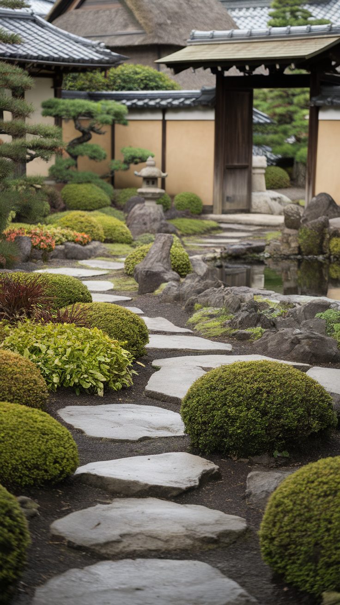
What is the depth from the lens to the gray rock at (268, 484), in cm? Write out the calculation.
Opposite edges: (282, 471), (253, 507)
Physical size across the line of sight ≈ 23.3 cm
Size in pixels = √((282 - 253)² + (507 - 471)²) = 46 px
Focal length ≈ 720 px
Distance from the camera = focal length · physical size / size in pixels = 720 · 23.3 / 46 = 364.7 cm
